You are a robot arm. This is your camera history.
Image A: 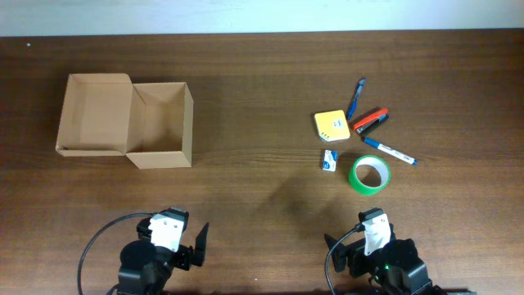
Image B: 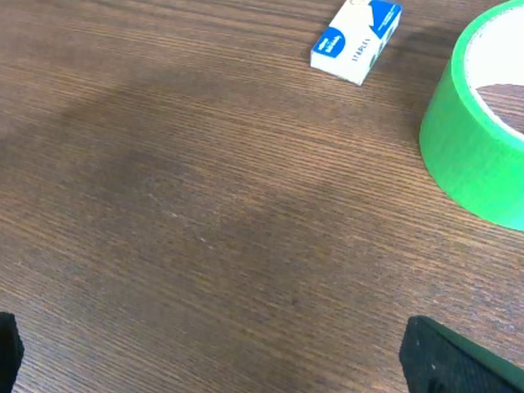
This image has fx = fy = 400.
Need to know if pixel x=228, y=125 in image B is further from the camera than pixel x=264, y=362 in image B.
Yes
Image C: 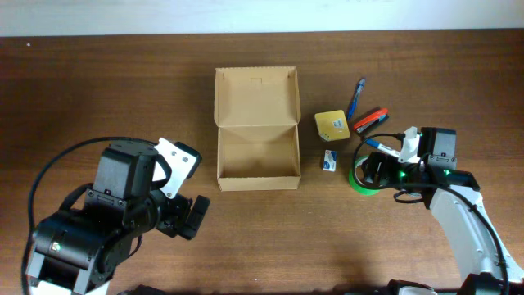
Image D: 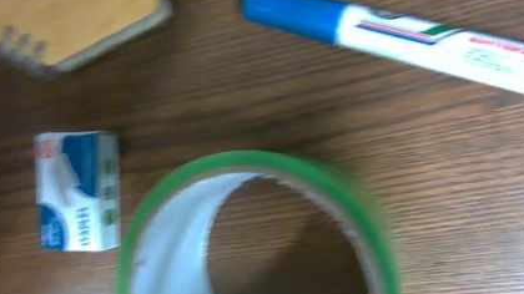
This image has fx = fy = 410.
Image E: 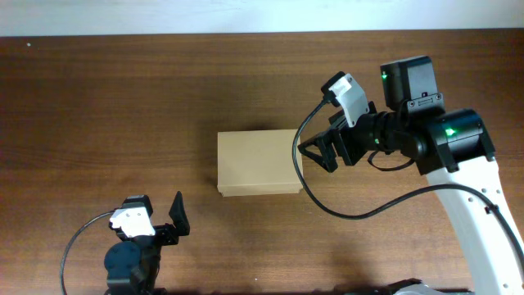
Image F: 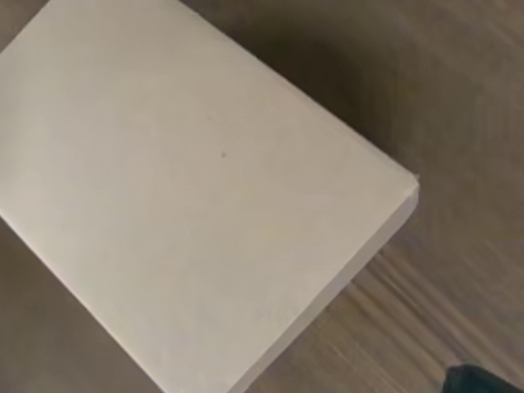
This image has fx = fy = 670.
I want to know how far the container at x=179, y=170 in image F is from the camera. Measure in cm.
30.2 cm
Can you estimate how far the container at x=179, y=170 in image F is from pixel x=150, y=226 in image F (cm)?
2.8 cm
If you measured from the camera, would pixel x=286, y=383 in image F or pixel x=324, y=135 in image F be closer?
Pixel x=324, y=135 in image F
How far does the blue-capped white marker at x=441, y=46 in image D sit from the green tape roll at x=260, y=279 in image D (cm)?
11.3 cm
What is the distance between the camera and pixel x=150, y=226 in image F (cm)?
29.7 cm
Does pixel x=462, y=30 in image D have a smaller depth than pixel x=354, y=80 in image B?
Yes
